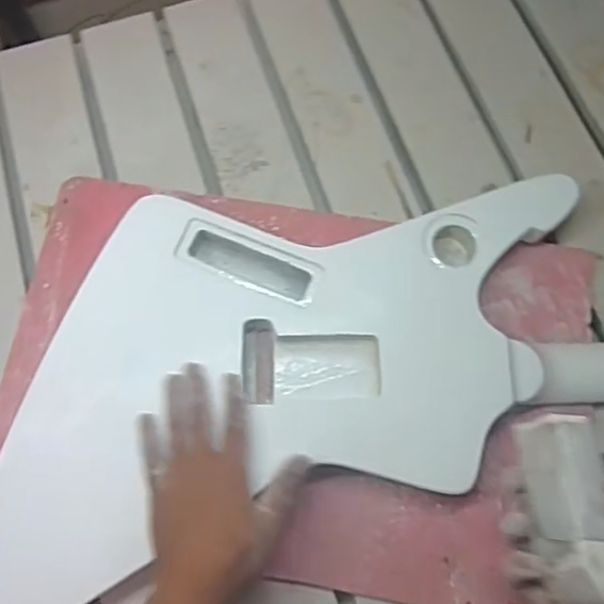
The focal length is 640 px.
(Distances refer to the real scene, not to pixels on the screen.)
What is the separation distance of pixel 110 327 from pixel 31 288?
109 millimetres

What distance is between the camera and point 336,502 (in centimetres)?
58.6

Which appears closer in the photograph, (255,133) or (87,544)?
(87,544)

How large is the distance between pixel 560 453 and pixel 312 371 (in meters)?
0.22

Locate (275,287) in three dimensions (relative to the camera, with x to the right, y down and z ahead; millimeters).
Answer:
(-27, -16, 612)

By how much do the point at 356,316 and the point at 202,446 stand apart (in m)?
0.18

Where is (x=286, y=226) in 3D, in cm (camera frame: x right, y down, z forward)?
(-1.8, -8.0, 65.4)

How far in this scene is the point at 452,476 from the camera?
56.6 cm

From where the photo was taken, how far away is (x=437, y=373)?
0.57 meters

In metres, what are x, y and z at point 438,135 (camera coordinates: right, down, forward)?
(0.148, -0.183, 0.690)

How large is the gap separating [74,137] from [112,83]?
8.0cm

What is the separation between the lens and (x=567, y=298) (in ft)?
2.11

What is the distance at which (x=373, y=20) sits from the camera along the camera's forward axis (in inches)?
28.51

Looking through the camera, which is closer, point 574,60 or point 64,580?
point 64,580

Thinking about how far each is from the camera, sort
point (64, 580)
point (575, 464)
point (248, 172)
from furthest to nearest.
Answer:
point (248, 172), point (64, 580), point (575, 464)

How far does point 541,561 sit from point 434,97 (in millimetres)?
463

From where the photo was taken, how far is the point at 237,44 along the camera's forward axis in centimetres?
70.5

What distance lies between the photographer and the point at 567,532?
0.44 metres

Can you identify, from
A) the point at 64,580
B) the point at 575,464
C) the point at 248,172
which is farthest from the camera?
the point at 248,172

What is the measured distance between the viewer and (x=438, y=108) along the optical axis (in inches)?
27.43

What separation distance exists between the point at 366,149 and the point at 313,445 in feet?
1.04

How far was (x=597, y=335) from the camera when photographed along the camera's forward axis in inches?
25.37

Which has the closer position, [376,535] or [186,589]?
[186,589]
